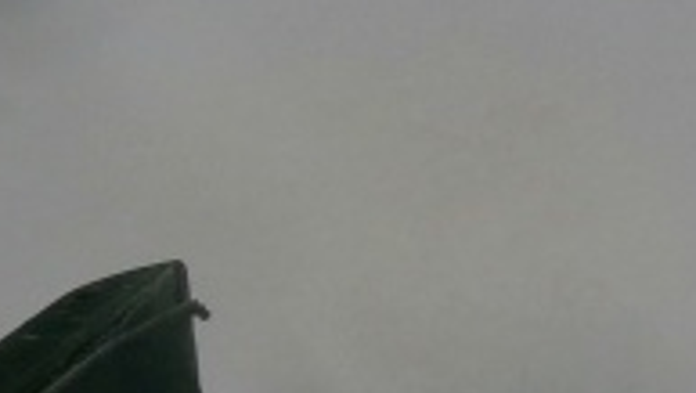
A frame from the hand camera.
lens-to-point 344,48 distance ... 28.1 centimetres
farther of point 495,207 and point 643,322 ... point 495,207
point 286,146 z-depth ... 24.3 centimetres
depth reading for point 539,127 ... 23.6 centimetres
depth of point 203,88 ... 27.1 centimetres
